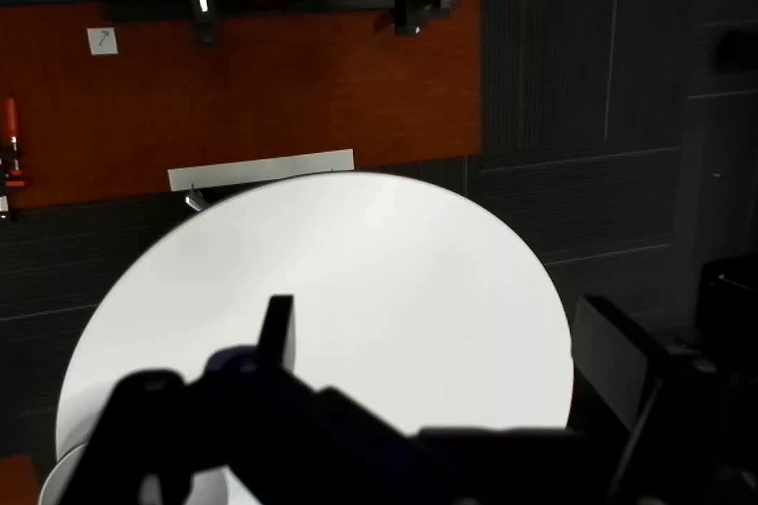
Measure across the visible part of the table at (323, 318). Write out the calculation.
Actual size ≈ 52.6 cm
Edges: (70, 359), (551, 282)
Apparent size = √((551 - 70)² + (359 - 282)²) = 487 px
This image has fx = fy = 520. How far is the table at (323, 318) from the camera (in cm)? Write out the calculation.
Depth = focal length × actual size / apparent size = 520 × 52.6 / 487 = 56.2 cm
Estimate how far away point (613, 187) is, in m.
1.376
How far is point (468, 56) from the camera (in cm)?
118.6
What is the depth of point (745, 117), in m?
1.402
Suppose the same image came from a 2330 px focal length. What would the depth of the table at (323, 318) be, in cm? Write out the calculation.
Depth = focal length × actual size / apparent size = 2330 × 52.6 / 487 = 251.7 cm
